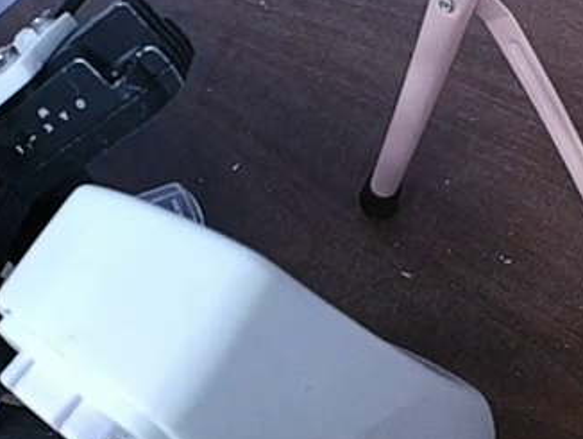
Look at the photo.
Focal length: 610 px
The distance from the camera to the spot at pixel (208, 303) comes out to 7.5 centimetres.
From the viewpoint of this photo, the spot at pixel (304, 190) is 32.7 centimetres away.
Weighing the spot at pixel (535, 20) against the spot at pixel (131, 228) for camera distance, the nearer is the spot at pixel (131, 228).
The spot at pixel (499, 434) appears at a camera distance of 23.5 centimetres.
Comparing how far the spot at pixel (0, 146) and the spot at pixel (79, 196) are from the camera, the farther is the spot at pixel (0, 146).
In the real scene, the spot at pixel (535, 20) and the spot at pixel (0, 146) are separated by 33.4 centimetres, point to point.
The distance separating the spot at pixel (208, 303) and the spot at pixel (79, 196) is roughly 3.1 centimetres.
